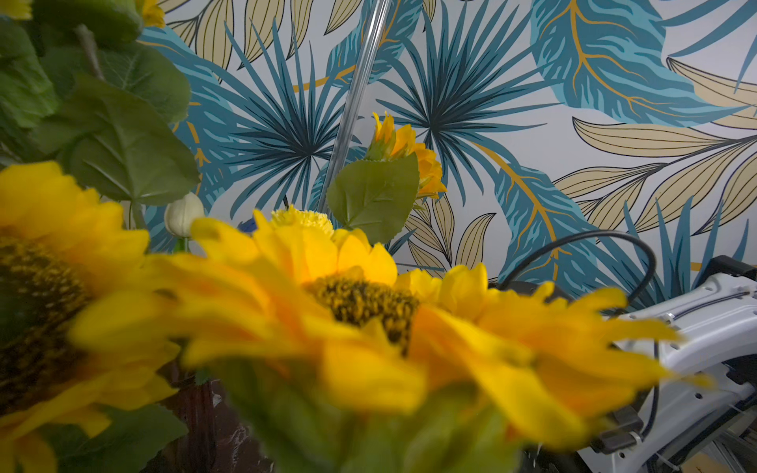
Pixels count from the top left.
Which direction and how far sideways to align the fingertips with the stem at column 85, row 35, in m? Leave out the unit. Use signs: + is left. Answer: +0.166
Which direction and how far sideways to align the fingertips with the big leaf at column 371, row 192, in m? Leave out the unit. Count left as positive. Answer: +0.005
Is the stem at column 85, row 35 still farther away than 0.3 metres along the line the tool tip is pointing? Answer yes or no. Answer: no
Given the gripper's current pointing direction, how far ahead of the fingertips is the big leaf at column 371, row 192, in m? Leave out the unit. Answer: 0.144
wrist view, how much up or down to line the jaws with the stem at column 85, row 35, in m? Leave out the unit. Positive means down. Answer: -0.115
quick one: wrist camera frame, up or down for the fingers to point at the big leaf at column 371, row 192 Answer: up
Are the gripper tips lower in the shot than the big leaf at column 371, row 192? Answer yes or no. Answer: yes
